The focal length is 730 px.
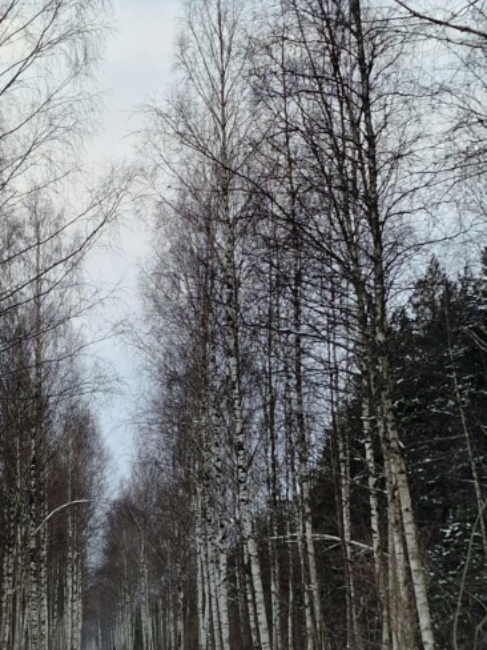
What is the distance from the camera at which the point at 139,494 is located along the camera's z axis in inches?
1627

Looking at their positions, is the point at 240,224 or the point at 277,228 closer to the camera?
the point at 277,228

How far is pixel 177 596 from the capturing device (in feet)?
104

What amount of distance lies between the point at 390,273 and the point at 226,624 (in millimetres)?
11564

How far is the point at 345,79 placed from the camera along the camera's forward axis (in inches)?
305

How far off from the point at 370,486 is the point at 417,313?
26.4 ft

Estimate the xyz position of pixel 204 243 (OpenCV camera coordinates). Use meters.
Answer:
(-0.85, -1.65, 15.38)

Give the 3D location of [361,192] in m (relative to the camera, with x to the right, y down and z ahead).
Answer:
(1.14, -1.29, 7.71)

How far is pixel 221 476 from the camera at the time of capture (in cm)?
1741

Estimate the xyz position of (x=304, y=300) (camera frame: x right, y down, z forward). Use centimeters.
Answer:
(66, -25, 853)

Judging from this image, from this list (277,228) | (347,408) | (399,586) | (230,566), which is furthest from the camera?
(230,566)

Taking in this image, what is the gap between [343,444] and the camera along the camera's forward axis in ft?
43.0

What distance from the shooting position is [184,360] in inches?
715

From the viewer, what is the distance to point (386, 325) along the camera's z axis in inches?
287

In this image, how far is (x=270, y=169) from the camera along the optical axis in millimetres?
9273

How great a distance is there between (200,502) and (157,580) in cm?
2236

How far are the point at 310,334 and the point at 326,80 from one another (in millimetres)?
2431

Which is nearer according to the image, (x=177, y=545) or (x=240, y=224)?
(x=240, y=224)

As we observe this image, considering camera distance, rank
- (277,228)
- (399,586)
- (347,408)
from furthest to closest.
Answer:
(347,408) > (277,228) > (399,586)

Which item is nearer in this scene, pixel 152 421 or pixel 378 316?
pixel 378 316

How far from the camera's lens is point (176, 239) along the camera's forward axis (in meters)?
16.0

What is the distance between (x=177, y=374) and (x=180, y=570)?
15388 mm

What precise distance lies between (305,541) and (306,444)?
207cm
